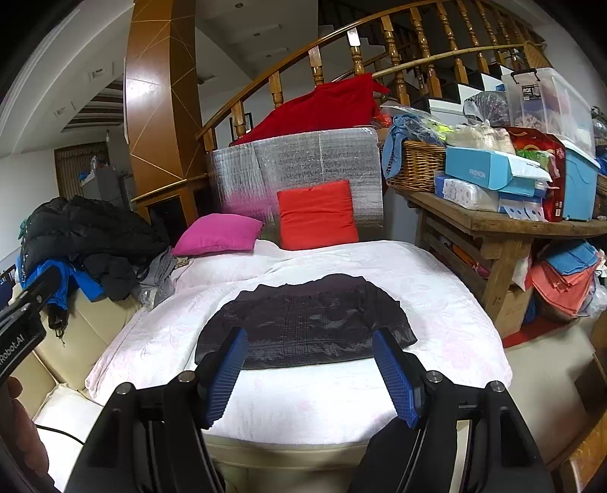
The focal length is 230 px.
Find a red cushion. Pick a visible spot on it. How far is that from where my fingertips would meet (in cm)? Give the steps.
Where the fingertips would meet: at (309, 330), depth ≈ 12.9 cm
Red cushion: at (317, 216), depth ≈ 115.3 cm
Ahead = object depth − fingertip depth = 115.3 − 12.9 = 102.4 cm
Right of the fingertips ≈ 4.9 cm
Down from the fingertips ≈ -28.4 cm
Distance = √(ahead² + right² + down²) = √(102.4² + 4.9² + (-28.4)²) = 106.4 cm
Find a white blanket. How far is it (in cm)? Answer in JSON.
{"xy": [338, 403], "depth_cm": 39.9}
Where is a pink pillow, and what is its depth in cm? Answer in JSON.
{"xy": [213, 231], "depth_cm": 93.6}
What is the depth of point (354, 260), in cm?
90.8
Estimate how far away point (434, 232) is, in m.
1.179
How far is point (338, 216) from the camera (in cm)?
113.9
